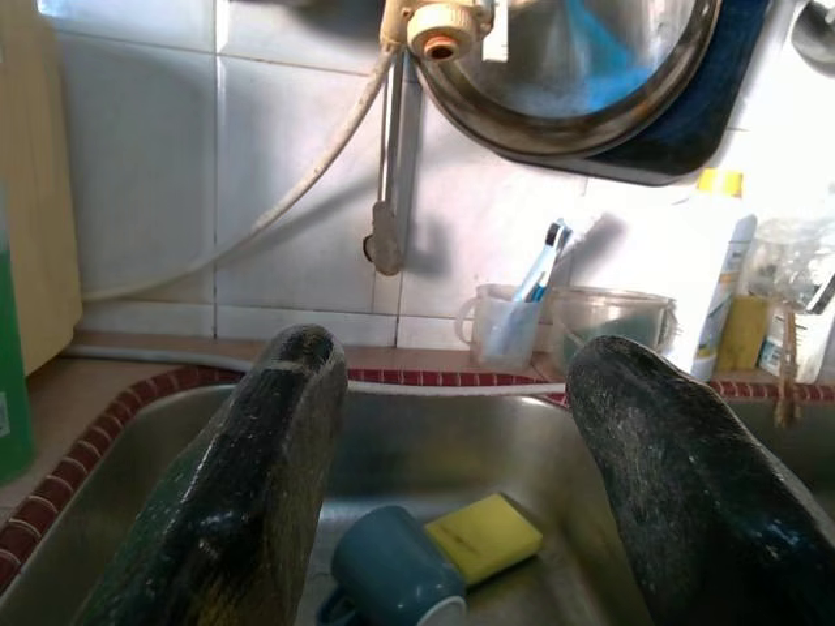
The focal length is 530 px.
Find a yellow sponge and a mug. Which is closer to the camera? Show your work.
Yellow sponge: at (485, 537), depth ~ 48.8 cm
Mug: at (395, 579), depth ~ 39.5 cm
Depths: 39.5 < 48.8
Closer: mug
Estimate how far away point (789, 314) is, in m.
0.59
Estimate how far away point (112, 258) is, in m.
0.50
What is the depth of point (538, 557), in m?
0.50
